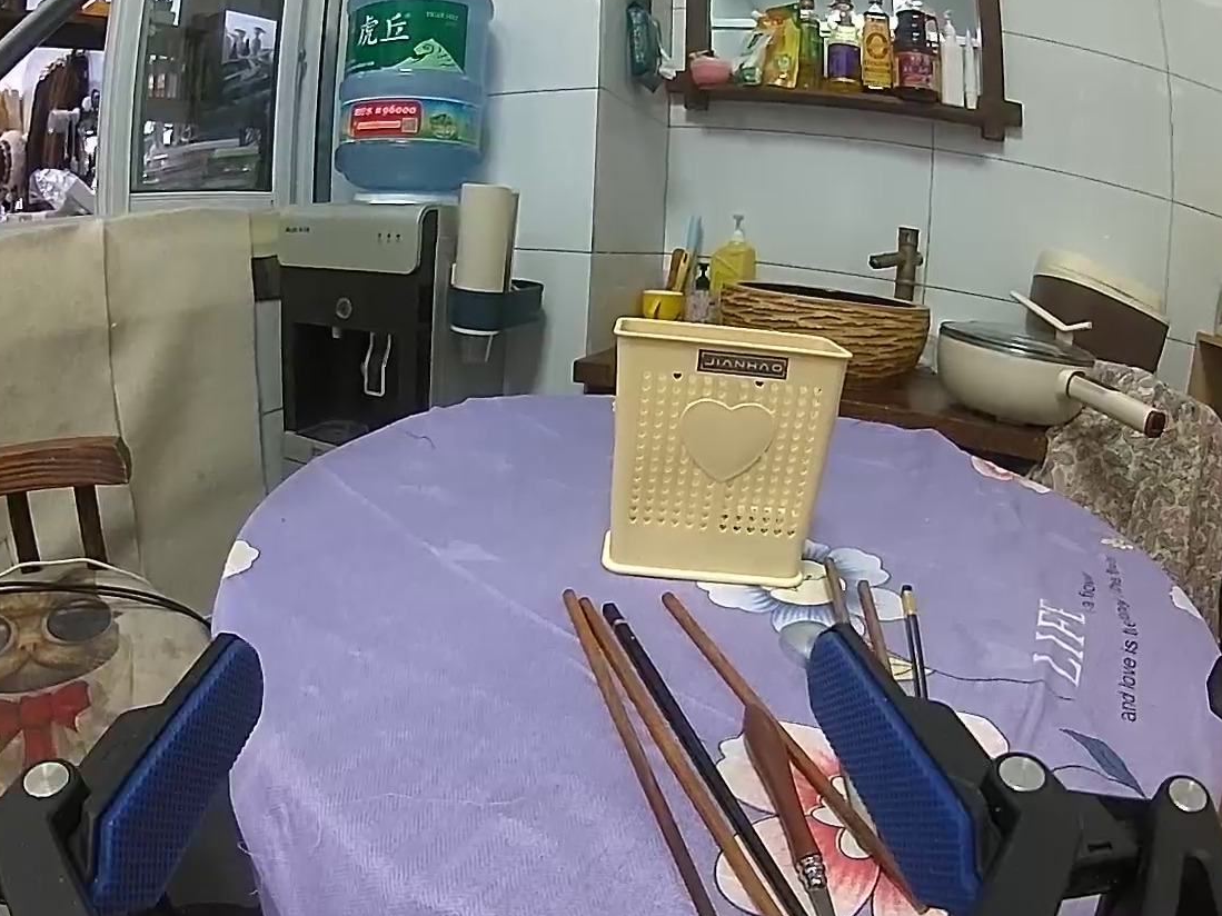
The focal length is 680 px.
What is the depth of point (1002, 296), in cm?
115.8
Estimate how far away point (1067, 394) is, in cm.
76.8
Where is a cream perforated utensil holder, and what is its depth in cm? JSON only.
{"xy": [719, 416], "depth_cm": 38.7}
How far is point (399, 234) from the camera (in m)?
0.981
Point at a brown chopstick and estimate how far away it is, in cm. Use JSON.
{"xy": [584, 631], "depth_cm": 35.6}
